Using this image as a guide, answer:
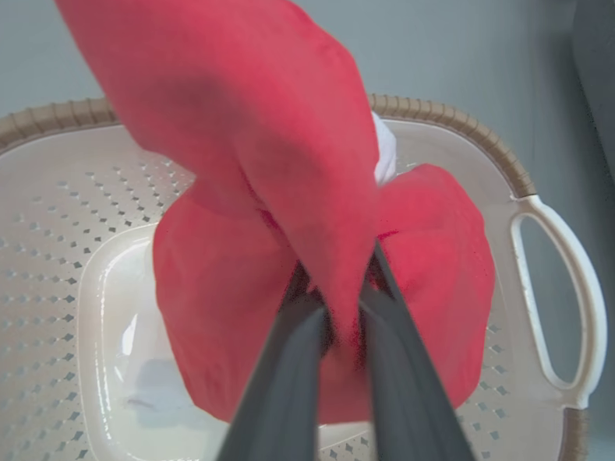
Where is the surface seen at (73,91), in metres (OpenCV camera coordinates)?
(-0.193, -0.116, 0.330)

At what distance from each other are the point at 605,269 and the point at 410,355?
0.454 meters

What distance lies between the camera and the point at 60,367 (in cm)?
24.6

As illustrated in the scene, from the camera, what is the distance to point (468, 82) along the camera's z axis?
0.404m

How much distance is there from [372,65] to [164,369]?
0.336m

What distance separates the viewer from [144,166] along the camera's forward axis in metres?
0.212

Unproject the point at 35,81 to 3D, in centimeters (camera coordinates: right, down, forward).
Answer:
(-22.3, -12.3, 32.7)

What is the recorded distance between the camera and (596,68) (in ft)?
1.152

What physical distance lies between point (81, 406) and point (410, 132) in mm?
269

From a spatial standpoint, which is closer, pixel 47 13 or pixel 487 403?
pixel 487 403

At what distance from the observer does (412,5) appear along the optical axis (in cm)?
40.8

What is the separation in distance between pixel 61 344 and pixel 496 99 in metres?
0.456

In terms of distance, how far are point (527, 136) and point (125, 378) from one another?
17.83 inches

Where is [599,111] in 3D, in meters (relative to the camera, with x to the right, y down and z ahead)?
(0.309, -0.126, 0.362)

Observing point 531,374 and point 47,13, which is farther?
point 47,13

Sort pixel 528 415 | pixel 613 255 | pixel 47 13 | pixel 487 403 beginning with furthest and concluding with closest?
pixel 613 255, pixel 47 13, pixel 487 403, pixel 528 415

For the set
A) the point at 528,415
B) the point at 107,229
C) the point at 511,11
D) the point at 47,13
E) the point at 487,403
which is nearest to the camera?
the point at 528,415

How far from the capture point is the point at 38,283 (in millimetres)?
227

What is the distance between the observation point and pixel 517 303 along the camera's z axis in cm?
21.5

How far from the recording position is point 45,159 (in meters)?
0.178

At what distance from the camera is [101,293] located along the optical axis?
0.962ft

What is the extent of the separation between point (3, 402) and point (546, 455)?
0.898ft

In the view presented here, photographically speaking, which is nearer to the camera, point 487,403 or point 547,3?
point 487,403
